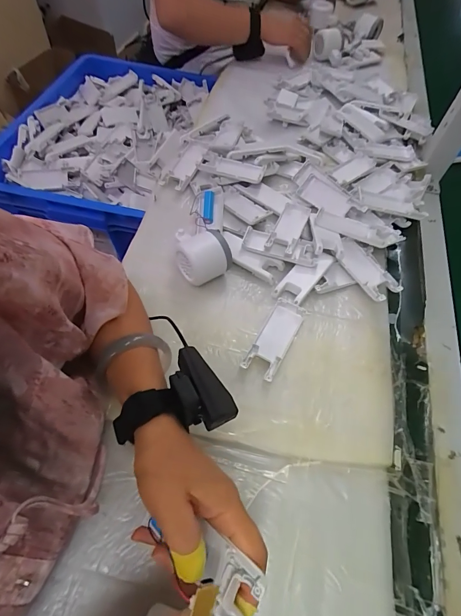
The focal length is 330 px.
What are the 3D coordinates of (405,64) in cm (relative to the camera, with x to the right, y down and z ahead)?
(42.5, -59.0, 81.1)

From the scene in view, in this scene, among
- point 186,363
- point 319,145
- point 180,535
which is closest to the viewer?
point 180,535

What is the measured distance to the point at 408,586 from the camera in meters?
0.294

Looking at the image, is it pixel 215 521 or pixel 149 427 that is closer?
pixel 215 521

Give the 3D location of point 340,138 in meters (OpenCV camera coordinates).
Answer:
(0.200, -0.308, 0.609)

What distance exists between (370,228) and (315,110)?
0.331 metres

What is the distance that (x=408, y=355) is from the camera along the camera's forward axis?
1.352ft

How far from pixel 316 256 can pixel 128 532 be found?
36.5 centimetres

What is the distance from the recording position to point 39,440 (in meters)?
0.248

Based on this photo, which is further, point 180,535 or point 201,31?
point 201,31

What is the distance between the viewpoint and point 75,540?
0.294 m

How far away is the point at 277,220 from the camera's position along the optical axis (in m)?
0.504

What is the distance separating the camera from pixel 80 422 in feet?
0.924

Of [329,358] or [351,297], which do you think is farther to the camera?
[351,297]

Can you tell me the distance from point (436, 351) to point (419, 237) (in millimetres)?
174

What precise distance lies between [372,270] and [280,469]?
0.923 ft

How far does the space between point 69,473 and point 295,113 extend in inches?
26.57

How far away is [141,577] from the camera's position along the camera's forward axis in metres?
0.286

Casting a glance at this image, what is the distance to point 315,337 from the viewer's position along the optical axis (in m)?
0.404

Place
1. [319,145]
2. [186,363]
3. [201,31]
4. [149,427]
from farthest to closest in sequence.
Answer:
[201,31], [319,145], [186,363], [149,427]

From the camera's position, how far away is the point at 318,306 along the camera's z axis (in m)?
0.428

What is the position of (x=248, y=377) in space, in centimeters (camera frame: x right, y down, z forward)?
(2.1, 7.7, 37.0)

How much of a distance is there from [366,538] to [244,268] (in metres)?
0.320
